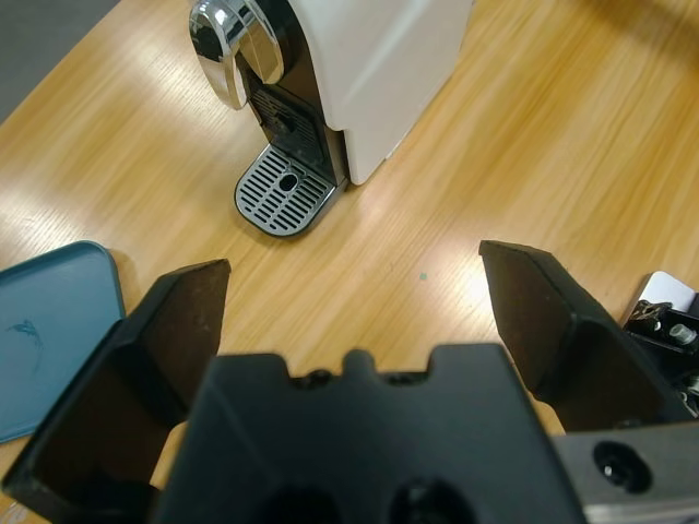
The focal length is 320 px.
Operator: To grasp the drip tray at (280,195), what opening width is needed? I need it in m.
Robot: Roughly 0.083 m
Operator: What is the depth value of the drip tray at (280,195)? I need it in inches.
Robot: Roughly 12.2 in
